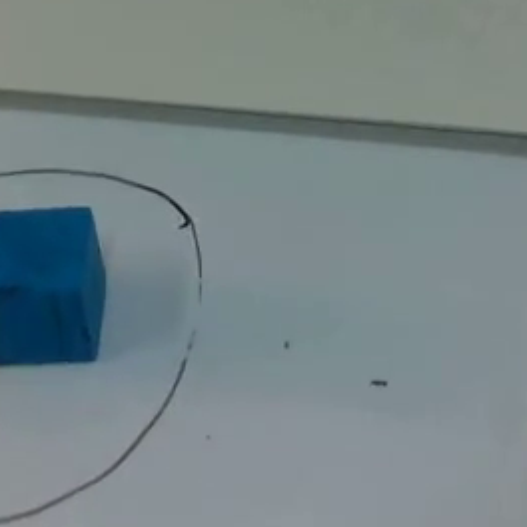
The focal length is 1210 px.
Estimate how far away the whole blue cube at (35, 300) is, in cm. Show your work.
True size ≈ 6.7 cm
Endpoints: (35, 210), (35, 364)
Size in the image = 364 - 210 = 154 px
Depth = focal length · true size / size in the image = 1210 · 6.7 / 154 = 52.6 cm
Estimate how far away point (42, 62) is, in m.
0.713
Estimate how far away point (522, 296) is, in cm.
54.5
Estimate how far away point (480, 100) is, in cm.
65.7
